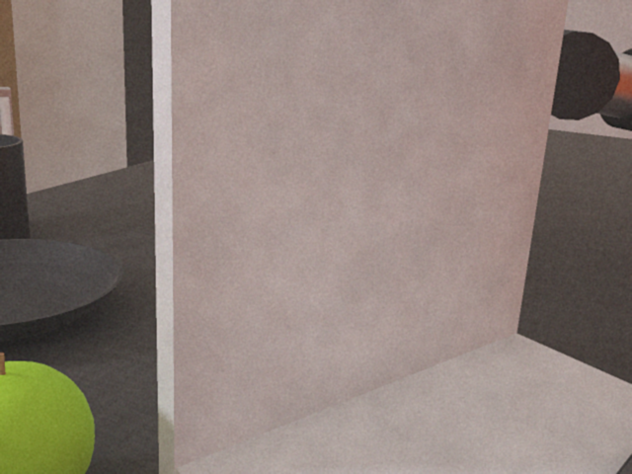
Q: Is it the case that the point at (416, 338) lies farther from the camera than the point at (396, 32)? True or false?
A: True
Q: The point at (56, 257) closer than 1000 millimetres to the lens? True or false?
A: True
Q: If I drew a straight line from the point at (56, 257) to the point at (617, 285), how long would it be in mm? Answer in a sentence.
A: A straight line from the point at (56, 257) to the point at (617, 285) would be 518 millimetres long.
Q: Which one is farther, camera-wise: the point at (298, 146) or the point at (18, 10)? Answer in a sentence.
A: Comparing the point at (18, 10) and the point at (298, 146), the more distant object is the point at (18, 10).
